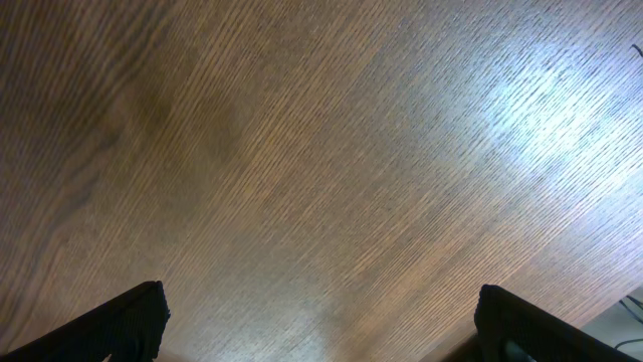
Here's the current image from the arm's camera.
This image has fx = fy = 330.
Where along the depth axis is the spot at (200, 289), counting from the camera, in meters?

0.252

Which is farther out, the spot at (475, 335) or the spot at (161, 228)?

spot at (475, 335)

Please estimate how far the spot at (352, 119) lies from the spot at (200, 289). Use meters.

0.174

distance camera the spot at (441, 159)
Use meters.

0.211

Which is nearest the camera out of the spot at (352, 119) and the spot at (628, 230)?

spot at (352, 119)

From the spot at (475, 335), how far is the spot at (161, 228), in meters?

0.268

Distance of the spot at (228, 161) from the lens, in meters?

0.210

